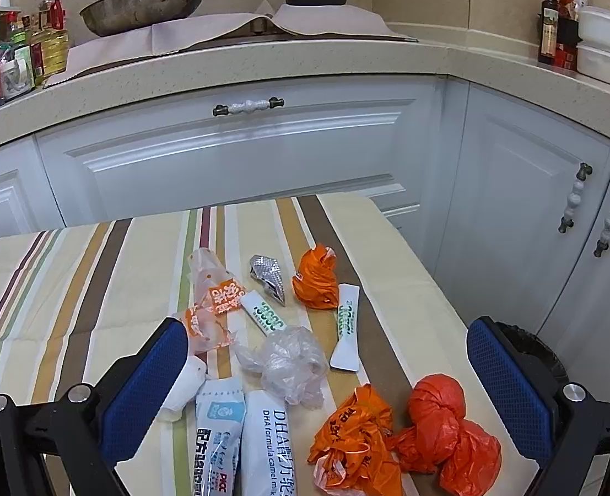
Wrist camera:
Question: Could you work out the distance between the point at [513, 137] and the point at [249, 123]? I need it in centimeters. A rough figure will do. Answer in JSON.
Answer: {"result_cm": 47}

Question: Could you work out the distance between the point at [222, 371] and the point at [198, 20]? I need it in centimeters. A rough figure will do. Answer in JSON.
Answer: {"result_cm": 60}

Question: Could you work out the distance between the point at [483, 238] and the point at [341, 354]? I need it in centimeters. A rough figure will do. Answer in JSON.
Answer: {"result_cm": 52}

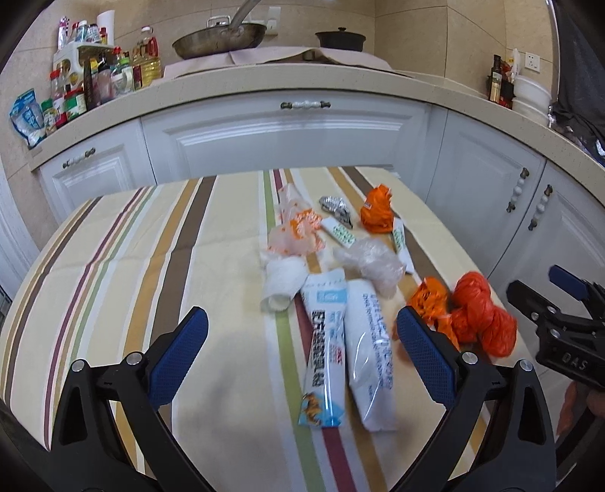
Question: Could you work out the distance between the point at [349, 198] and the point at [460, 138]? I need it in centimeters. A rough figure will do. Answer in JSON.
Answer: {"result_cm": 46}

Question: Could you work out the distance between the point at [138, 292] and the point at [129, 307]? I need it in centimeters. A rough figure will do. Answer in JSON.
Answer: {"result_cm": 2}

Question: Could you work out the distance between the point at [264, 392] and the point at [343, 318]? I need it in centimeters. A rough figure will do. Answer in JSON.
Answer: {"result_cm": 9}

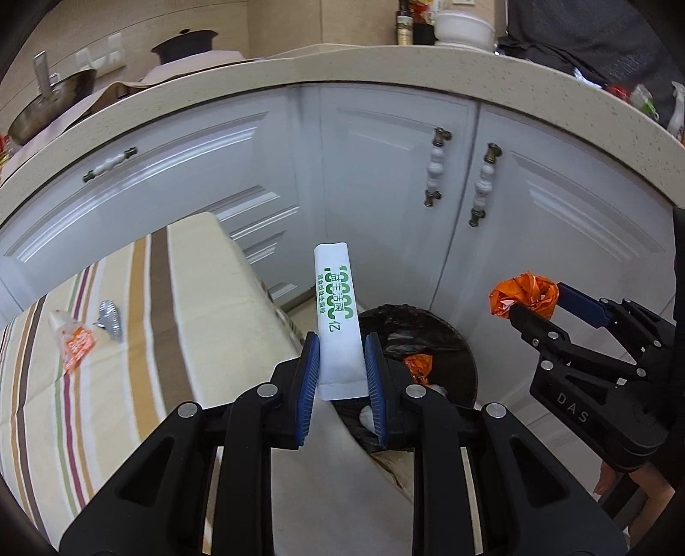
Question: Could you work out the distance between the point at [262, 394] and the point at [468, 202]? I need it in centimeters. A rough figure will do. Answer in JSON.
Answer: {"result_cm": 36}

Question: Could you work out the distance between the point at [391, 159] and the point at [317, 112]? I need it in centimeters. A rough figure will do. Answer in JSON.
Answer: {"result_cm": 22}

Question: Could you work out the distance between the point at [215, 382] and the point at [291, 196]? I need it in centimeters. A rough figure will do. Answer in JSON.
Answer: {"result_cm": 55}

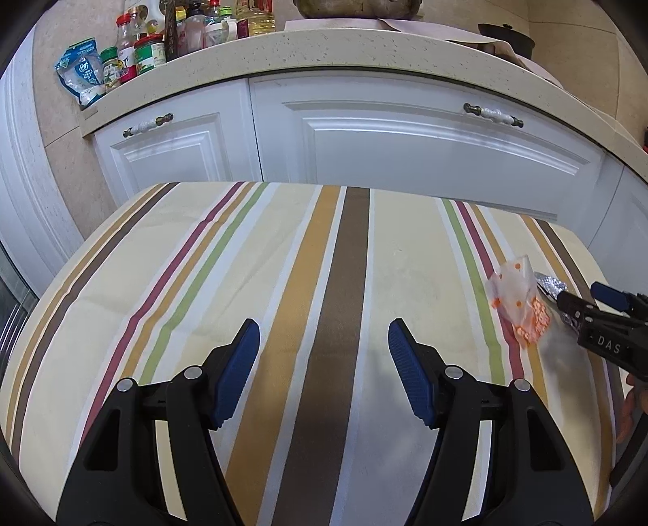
Question: Could you work out the distance between the point at [192, 360] and the point at [403, 444]? I need it in centimeters. A rough figure will do. Answer in JSON.
Answer: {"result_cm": 15}

Question: Could you work out the distance between the point at [237, 111] and the point at [292, 409]? I need it in centimeters. A rough figure will do. Answer in JSON.
Answer: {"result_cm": 39}

Question: Could you work out the distance between the point at [397, 71] and the point at [524, 289]? I need it in centimeters. A rough figure will do. Answer in JSON.
Answer: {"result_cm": 32}

